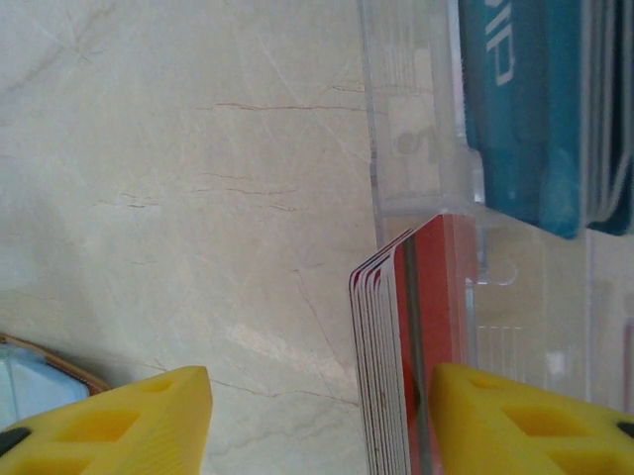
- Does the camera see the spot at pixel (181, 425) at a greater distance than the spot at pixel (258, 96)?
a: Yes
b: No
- b
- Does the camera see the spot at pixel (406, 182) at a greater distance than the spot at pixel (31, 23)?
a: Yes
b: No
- b
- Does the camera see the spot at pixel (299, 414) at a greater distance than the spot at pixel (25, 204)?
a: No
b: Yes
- a
